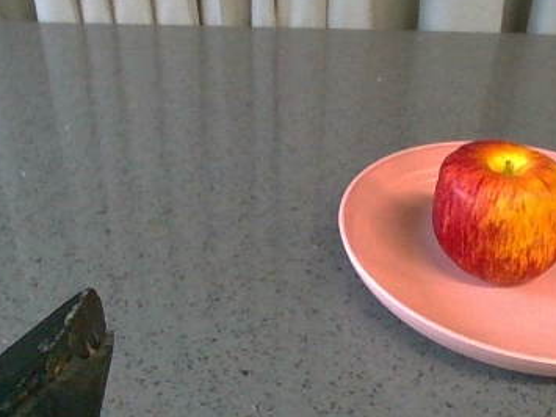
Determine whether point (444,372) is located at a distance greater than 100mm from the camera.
yes
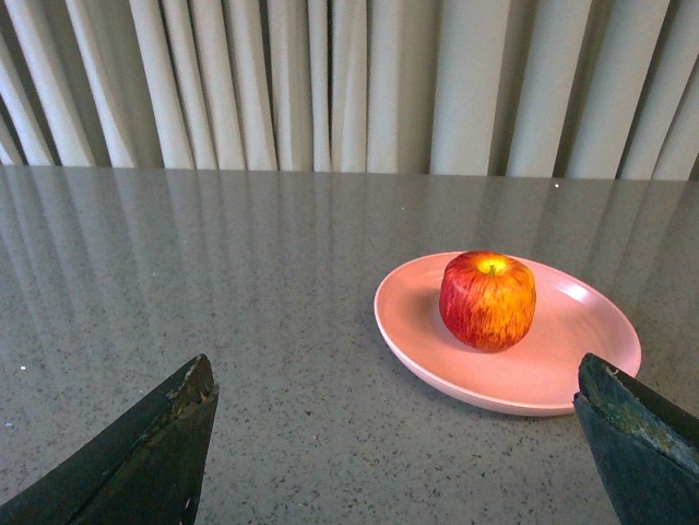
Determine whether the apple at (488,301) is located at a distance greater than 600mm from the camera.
no
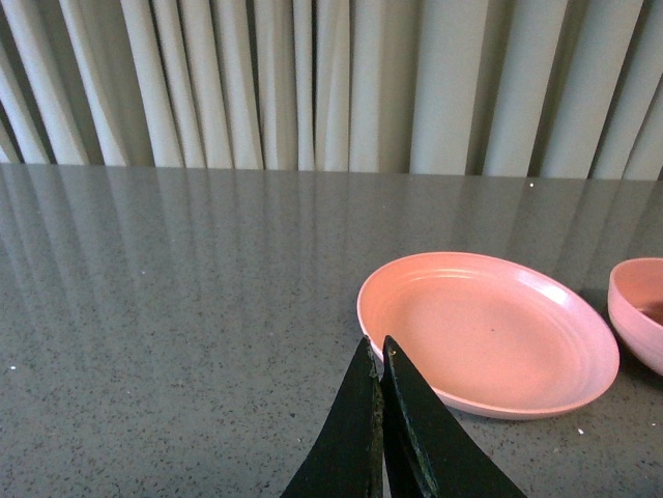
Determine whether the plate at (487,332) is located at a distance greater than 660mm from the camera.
no
